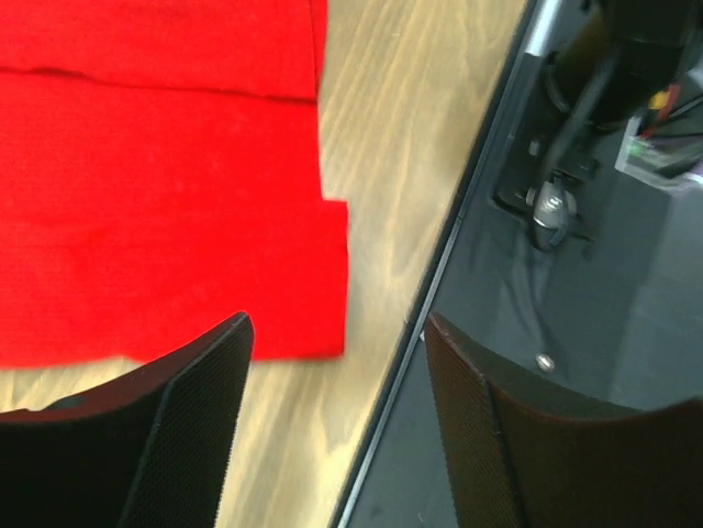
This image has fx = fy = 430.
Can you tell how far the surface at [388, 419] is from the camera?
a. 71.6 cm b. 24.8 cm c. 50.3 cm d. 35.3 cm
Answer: b
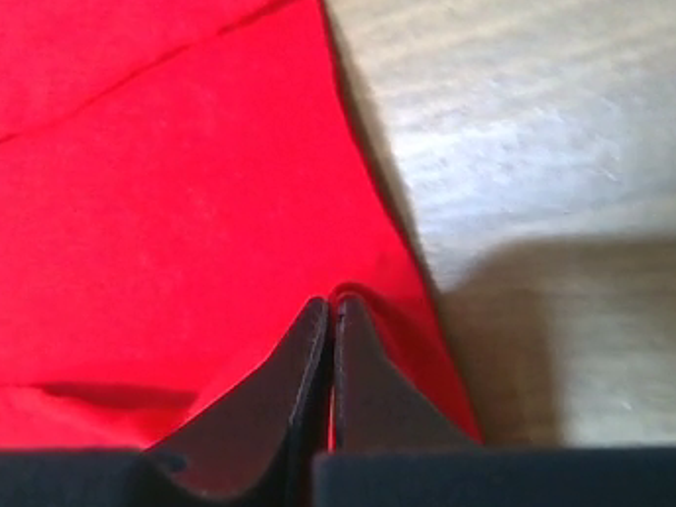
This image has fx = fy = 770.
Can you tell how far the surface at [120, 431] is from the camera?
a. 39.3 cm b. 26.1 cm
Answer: b
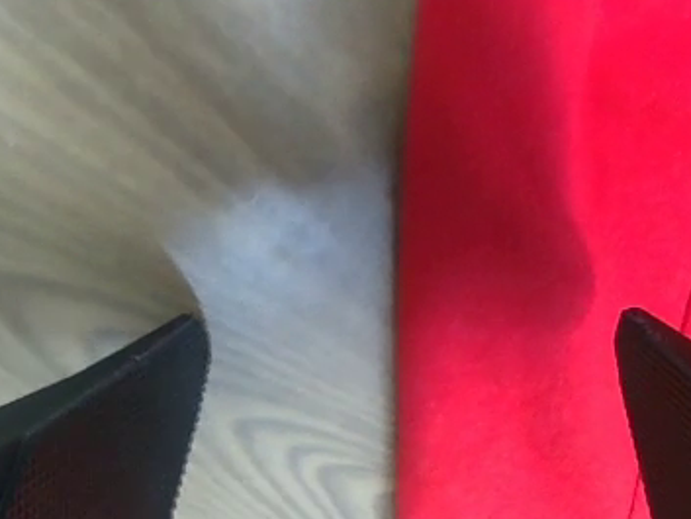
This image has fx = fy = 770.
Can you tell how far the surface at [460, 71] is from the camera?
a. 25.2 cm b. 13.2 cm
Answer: b
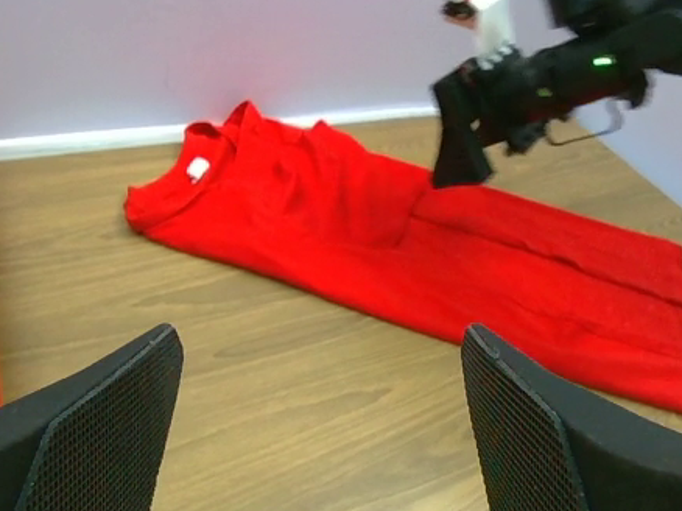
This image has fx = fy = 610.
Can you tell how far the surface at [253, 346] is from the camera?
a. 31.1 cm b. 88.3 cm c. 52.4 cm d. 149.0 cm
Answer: c
